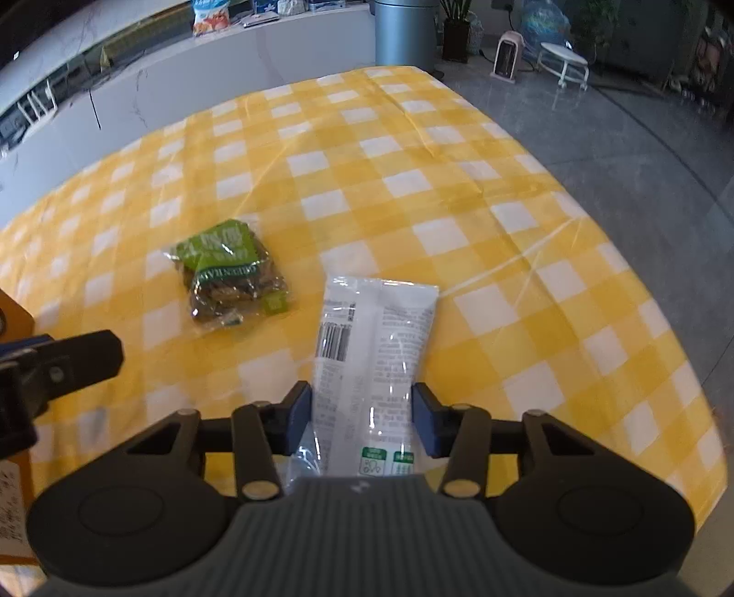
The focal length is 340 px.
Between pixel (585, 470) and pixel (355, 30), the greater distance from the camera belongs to pixel (355, 30).
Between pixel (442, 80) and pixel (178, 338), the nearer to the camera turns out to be pixel (178, 338).
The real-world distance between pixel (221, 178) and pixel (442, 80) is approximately 134.1 cm.
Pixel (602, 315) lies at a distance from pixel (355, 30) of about 146.2 cm.
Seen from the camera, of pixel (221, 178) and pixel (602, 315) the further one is pixel (221, 178).
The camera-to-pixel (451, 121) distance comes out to 29.9 cm.
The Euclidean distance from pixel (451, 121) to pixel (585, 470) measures 33.3 cm.
